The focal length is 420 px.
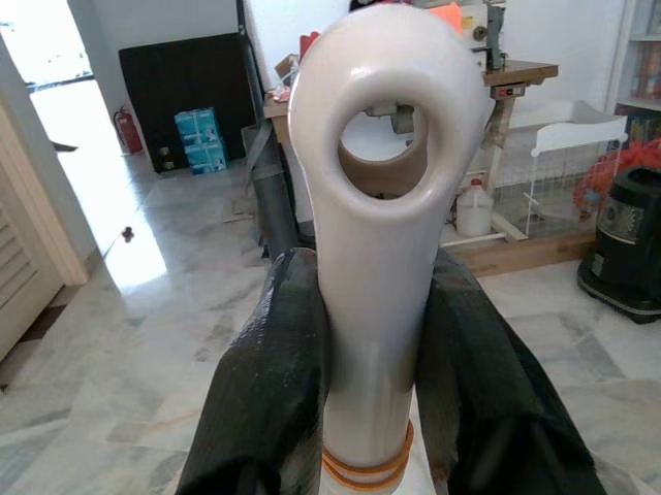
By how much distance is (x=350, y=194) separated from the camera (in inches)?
2.45

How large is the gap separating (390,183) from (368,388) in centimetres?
4.2

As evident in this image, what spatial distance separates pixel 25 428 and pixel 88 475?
298 mm

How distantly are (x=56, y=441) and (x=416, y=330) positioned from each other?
1.363 metres

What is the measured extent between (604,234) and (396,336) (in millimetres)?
1481

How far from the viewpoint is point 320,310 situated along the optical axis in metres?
0.071

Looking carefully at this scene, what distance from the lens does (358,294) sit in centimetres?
7.0

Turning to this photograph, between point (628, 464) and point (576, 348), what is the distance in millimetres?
340

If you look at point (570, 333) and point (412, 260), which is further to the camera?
point (570, 333)

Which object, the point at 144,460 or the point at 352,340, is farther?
the point at 144,460

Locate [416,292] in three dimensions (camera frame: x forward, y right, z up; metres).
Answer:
(0.072, 0.014, -0.008)

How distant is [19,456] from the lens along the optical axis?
1.073 meters

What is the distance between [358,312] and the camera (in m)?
0.072

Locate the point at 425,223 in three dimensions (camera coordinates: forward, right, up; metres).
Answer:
(0.064, 0.014, 0.003)

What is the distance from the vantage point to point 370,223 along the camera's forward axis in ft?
0.204

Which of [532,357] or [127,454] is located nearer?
[532,357]

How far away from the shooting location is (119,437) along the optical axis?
3.571 feet

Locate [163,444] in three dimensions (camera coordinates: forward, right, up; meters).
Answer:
(1.056, -0.435, -0.506)

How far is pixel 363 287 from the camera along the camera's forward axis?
69mm

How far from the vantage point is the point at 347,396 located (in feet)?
0.284
